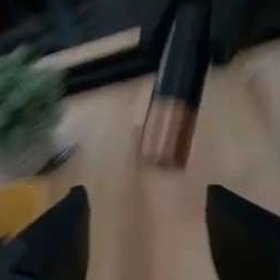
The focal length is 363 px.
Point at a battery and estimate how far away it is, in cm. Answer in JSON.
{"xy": [178, 88], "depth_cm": 10.0}
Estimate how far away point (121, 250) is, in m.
0.305
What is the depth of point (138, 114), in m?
0.453
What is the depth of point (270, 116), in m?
0.362
